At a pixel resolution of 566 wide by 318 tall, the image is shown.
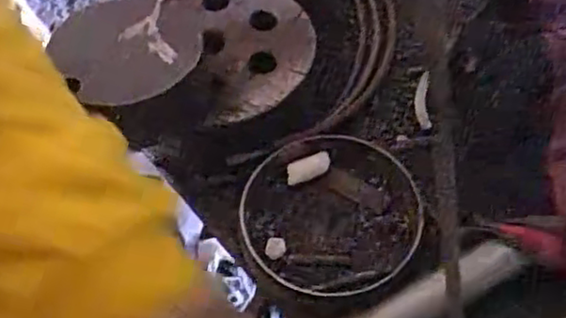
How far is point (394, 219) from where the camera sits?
0.35 meters

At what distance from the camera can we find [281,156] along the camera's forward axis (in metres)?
0.36

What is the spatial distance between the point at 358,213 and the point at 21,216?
18.4 centimetres

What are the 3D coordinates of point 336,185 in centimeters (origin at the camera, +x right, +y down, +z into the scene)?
(2.8, 1.4, 35.5)

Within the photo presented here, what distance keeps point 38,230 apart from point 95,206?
0.02 meters

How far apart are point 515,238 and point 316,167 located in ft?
0.35

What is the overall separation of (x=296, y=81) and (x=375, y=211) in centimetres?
7.9

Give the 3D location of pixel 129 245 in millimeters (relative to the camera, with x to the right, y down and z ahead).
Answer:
(-49, 27, 214)

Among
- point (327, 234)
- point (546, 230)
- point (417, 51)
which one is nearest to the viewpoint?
point (546, 230)

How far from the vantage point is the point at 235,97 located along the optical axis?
333 millimetres

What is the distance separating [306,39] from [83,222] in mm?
186

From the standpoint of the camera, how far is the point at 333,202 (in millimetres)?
353

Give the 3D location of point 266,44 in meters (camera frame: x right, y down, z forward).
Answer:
(-0.009, -0.061, 0.361)

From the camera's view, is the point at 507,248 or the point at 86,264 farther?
the point at 507,248

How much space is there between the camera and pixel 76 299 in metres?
0.21

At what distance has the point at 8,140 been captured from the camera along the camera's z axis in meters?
0.23

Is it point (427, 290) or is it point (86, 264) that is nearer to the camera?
point (86, 264)

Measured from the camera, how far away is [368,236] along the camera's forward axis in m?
0.34

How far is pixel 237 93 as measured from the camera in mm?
335

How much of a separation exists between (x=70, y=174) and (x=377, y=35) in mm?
250

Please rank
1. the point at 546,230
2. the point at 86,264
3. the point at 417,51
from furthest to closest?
1. the point at 417,51
2. the point at 546,230
3. the point at 86,264

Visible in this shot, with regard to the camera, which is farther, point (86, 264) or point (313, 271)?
point (313, 271)

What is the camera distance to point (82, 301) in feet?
0.69
